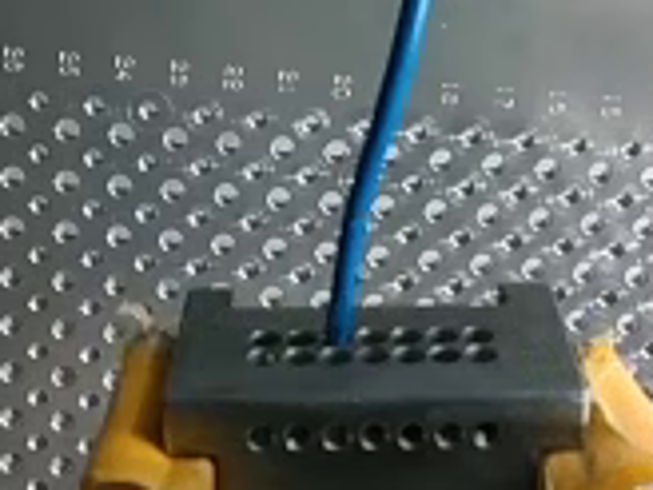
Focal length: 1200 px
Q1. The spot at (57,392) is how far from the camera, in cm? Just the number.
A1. 48.1

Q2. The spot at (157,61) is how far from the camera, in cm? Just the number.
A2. 43.7

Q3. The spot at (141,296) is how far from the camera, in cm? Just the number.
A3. 46.7

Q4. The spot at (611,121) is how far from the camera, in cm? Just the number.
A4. 44.1

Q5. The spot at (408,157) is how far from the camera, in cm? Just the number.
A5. 44.7

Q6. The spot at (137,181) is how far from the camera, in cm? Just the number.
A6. 45.2

